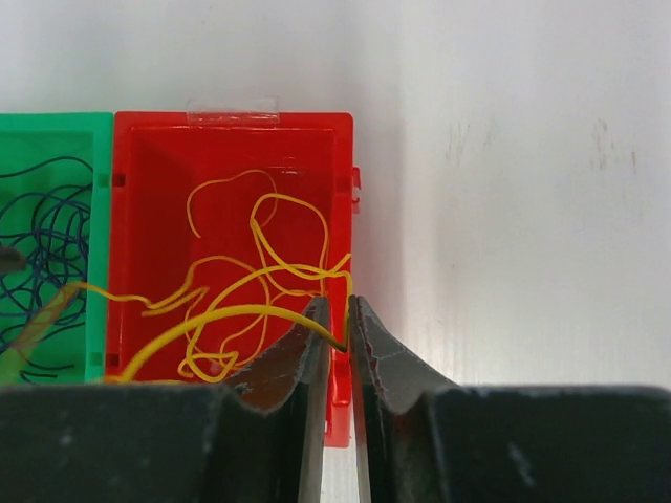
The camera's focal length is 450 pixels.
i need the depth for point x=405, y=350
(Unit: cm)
Somewhere near 9.7 centimetres.
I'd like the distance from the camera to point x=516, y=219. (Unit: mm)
287 millimetres, roughly.
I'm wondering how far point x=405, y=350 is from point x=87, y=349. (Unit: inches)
That's roughly 7.5 inches.
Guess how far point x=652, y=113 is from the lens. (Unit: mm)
Roughly 283 millimetres from the viewpoint.
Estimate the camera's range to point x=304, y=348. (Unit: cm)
I'd estimate 9.8 centimetres.
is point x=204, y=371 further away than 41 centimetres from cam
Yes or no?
no
